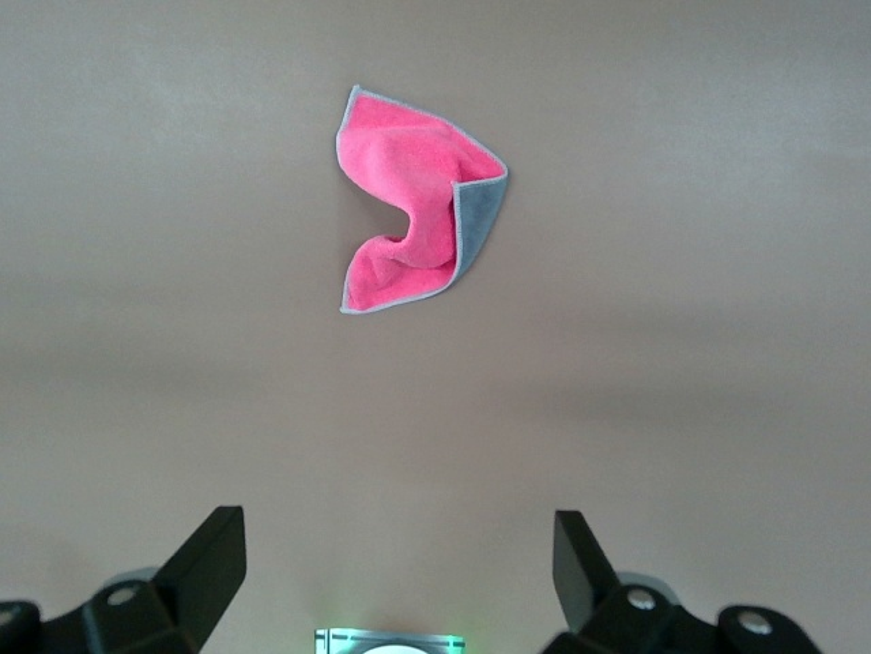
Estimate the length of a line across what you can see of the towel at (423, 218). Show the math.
Real size ≈ 18.7 cm
Edges: (421, 110), (426, 297)
Apparent size = √((426 - 421)² + (297 - 110)²) = 187 px
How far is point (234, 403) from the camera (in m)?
0.600
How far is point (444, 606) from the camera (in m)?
0.674
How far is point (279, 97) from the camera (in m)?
0.516
